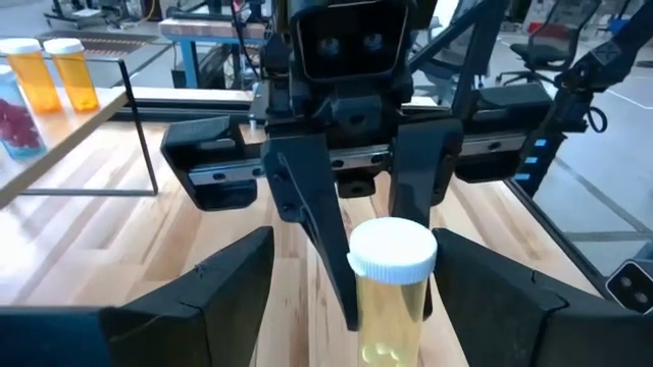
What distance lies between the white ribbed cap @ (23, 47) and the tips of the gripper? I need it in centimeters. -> 35.2 cm
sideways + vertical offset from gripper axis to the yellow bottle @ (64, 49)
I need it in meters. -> left: 0.244 m, up: 0.070 m
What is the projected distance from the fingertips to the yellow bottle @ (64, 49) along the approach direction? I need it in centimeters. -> 21.6 cm
